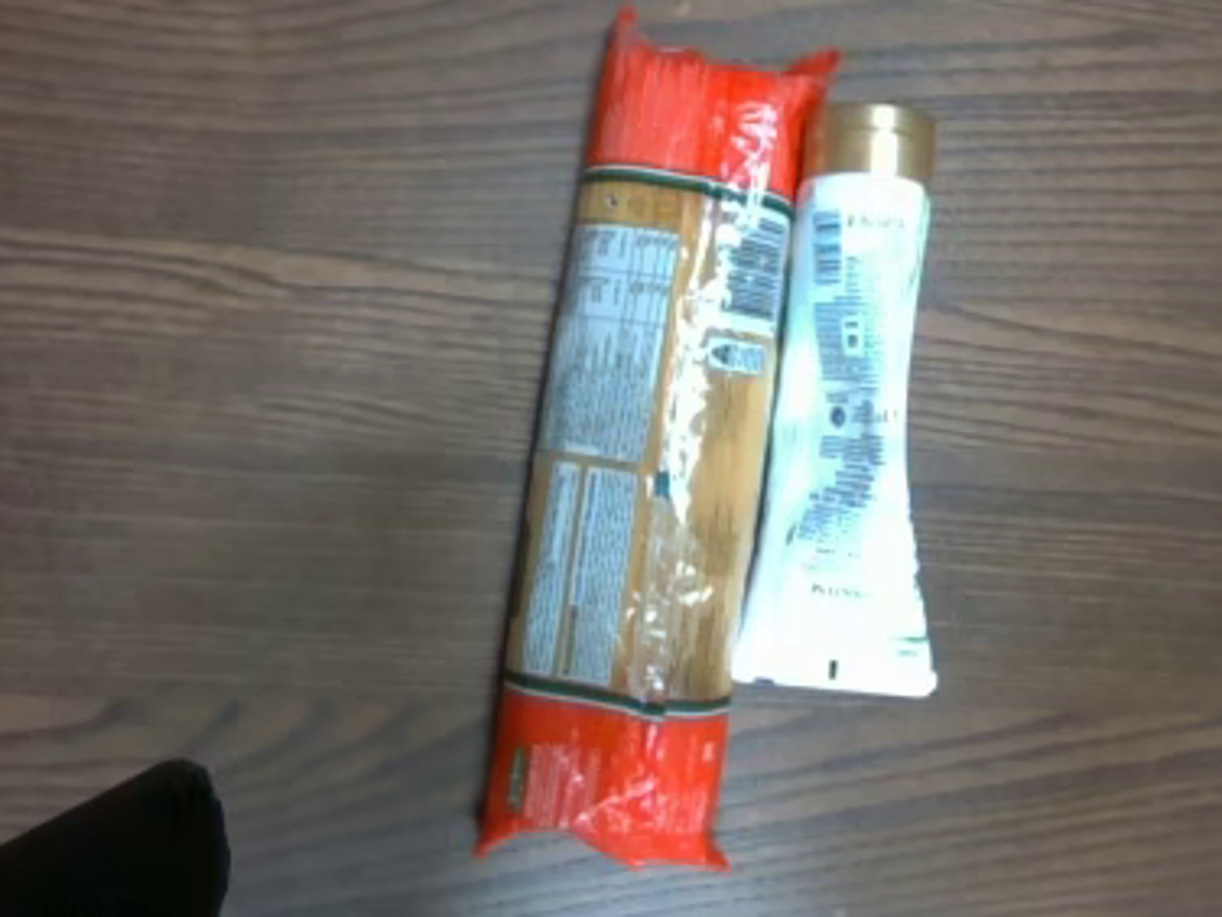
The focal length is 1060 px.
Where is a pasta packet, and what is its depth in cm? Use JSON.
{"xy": [609, 756], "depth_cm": 36.0}
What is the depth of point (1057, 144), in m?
0.428
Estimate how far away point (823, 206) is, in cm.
36.7
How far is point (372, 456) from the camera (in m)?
0.382
